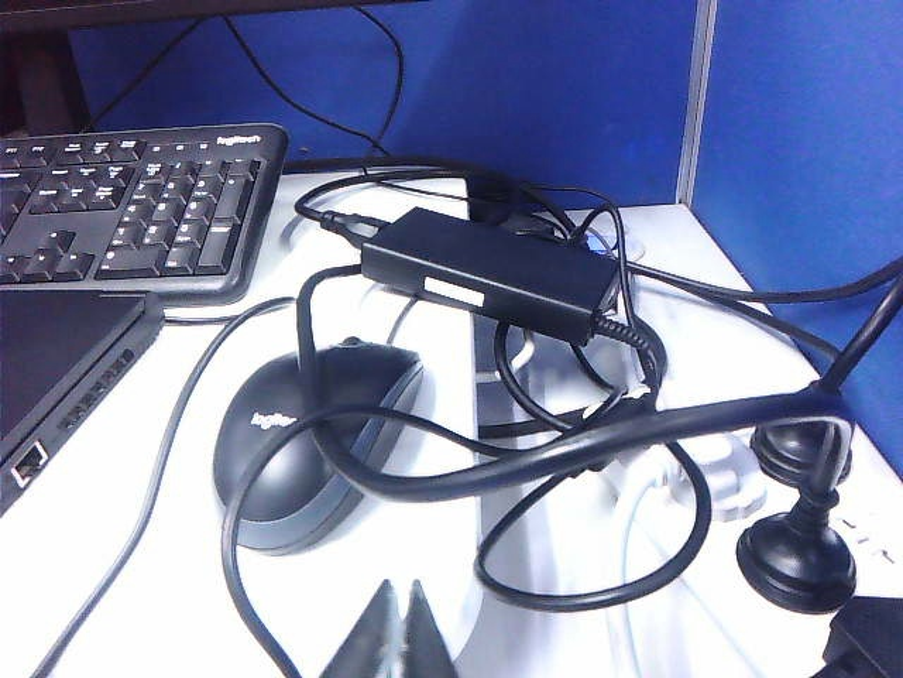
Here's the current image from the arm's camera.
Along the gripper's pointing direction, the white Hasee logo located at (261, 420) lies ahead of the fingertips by 10.5cm.
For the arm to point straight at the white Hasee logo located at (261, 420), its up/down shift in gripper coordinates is 5.4cm down.
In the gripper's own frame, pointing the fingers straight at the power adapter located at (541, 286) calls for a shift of 4.5cm right and 6.4cm down.
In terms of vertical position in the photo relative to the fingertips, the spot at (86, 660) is further down.
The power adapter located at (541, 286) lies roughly 23.9cm from the fingertips.
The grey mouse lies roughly 11.4cm from the fingertips.
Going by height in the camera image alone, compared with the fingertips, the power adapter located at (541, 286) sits higher.
